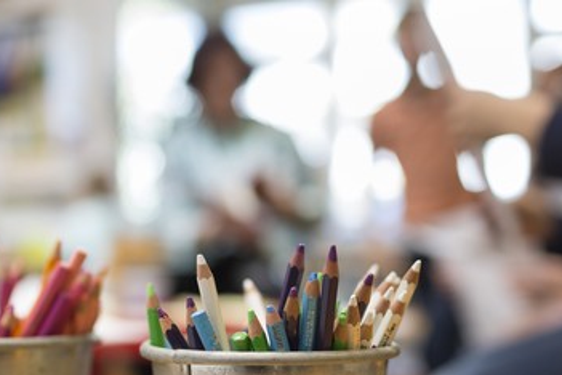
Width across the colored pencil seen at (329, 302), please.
0.7 centimetres.
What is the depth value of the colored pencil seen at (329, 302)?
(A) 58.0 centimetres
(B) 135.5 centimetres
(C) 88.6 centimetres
A
